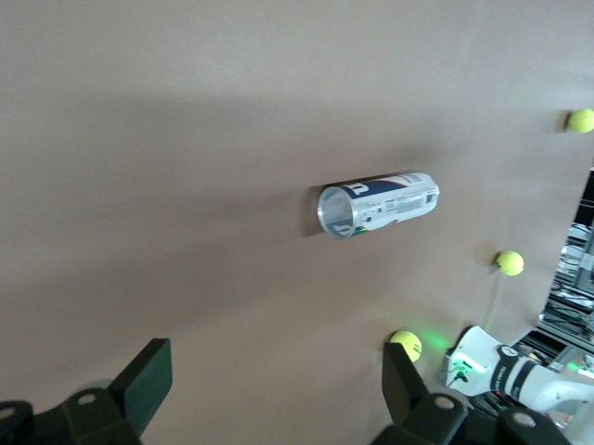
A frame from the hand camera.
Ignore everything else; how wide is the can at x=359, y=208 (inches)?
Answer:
2.7 in.
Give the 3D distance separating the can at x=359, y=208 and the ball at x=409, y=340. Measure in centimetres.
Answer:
40.6 cm.
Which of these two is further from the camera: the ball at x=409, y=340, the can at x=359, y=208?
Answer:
The ball.
